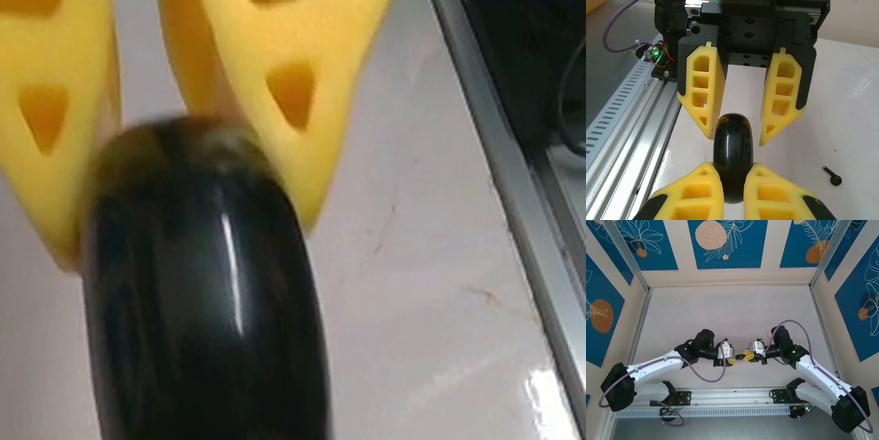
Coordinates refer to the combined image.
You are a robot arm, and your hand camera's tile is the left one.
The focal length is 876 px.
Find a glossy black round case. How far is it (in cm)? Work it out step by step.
Position in the image: (207, 363)
Edges: (91, 375), (326, 350)
Apparent size = sqrt((326 - 91)^2 + (375 - 350)^2) = 236 px
Actual size ≈ 2.1 cm
Depth = focal length * actual size / apparent size = 876 * 2.1 / 236 = 7.8 cm
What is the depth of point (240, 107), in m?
0.09
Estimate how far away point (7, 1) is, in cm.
9.6
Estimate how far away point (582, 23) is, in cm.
31.7
